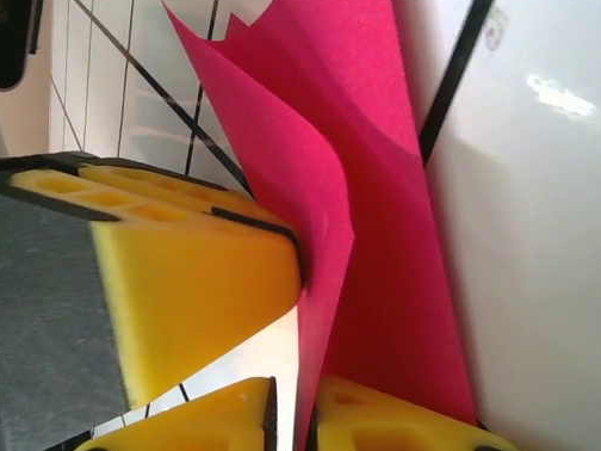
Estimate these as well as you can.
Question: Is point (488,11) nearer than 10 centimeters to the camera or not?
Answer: Yes

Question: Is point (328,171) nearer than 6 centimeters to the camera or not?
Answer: No

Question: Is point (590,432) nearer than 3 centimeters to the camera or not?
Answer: No

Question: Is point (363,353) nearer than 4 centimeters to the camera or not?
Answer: No

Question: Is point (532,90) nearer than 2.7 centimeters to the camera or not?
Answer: No

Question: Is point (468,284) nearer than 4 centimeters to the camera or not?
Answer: No

